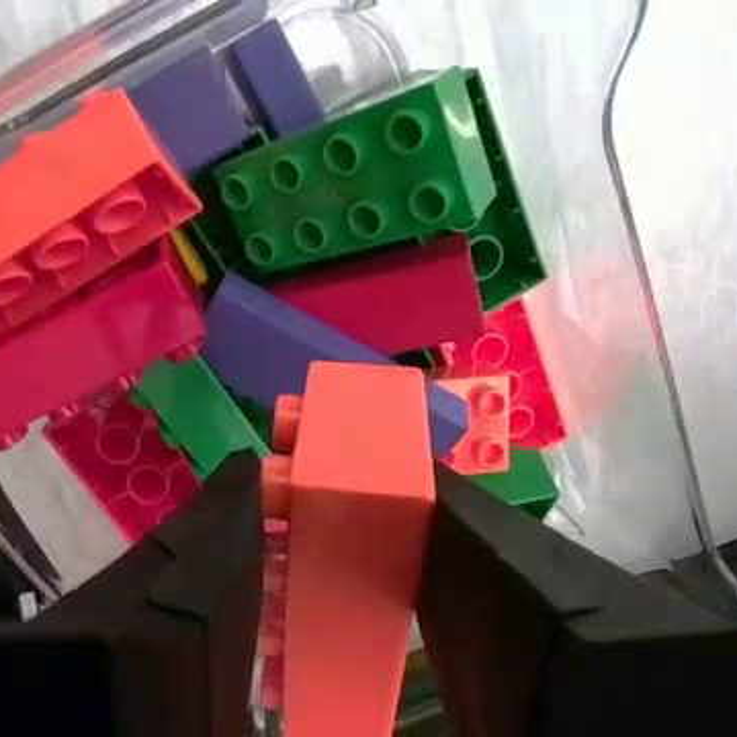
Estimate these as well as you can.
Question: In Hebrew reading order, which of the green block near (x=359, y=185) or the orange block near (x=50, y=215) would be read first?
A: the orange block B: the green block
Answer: B: the green block

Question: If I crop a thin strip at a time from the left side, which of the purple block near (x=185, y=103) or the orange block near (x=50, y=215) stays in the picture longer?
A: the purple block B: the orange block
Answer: A: the purple block

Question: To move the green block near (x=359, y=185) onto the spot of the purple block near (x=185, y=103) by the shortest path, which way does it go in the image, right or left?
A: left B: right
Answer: A: left

